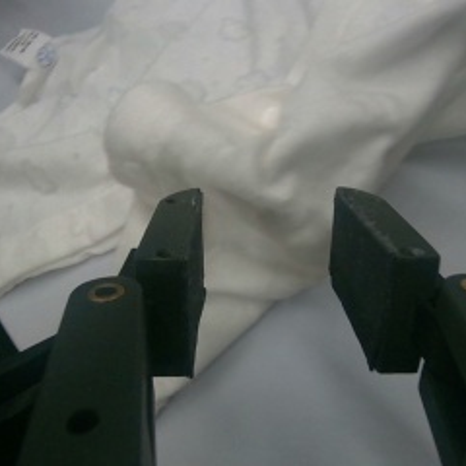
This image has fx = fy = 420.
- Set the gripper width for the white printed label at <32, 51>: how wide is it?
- 2.0 cm.
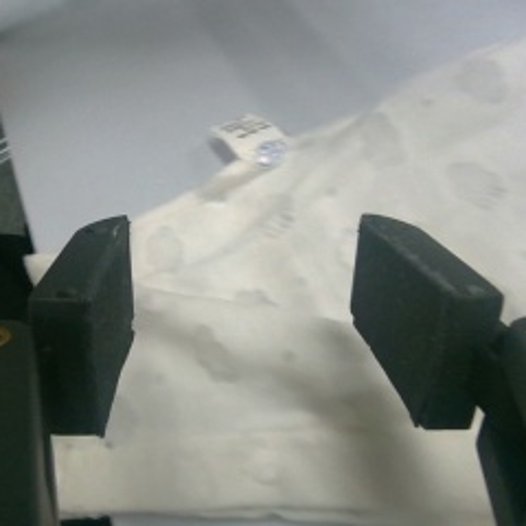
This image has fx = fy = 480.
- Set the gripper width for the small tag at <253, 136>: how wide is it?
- 1.9 cm.
